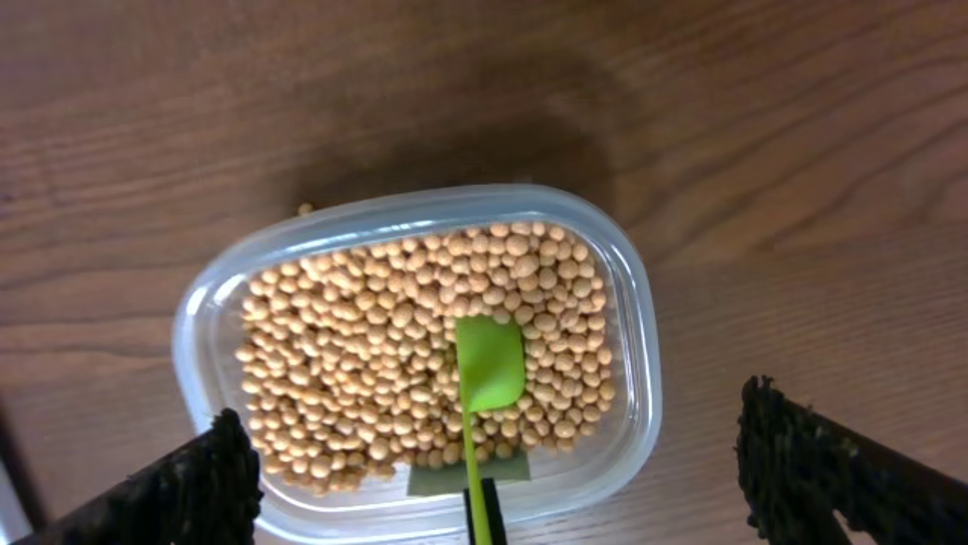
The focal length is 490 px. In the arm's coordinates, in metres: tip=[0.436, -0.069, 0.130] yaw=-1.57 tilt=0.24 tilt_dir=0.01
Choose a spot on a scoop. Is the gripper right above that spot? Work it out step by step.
Scoop: pixel (489, 339)
Spot straight below the gripper: (480, 321)
Offset right in the picture ~ 0.003 m
Offset up in the picture ~ -0.006 m
Picture right, in the arm's axes = (cos(yaw), sin(yaw)) = (cos(-1.57), sin(-1.57)) = (0.001, -1.000)
Picture up, in the arm's axes = (-sin(yaw), cos(yaw)) = (1.000, 0.001)
Move = offset right * picture right + offset up * picture up = 0.003 * (0.001, -1.000) + (-0.006) * (1.000, 0.001) = (-0.006, -0.003) m
Goal = tip + move = (0.436, -0.069) + (-0.006, -0.003) = (0.430, -0.072) m
Distance to move = sqrt((-0.006)**2 + (-0.003)**2) = 0.007 m
Lined up (within 0.02 m)? 0.007 < 0.02, so yes
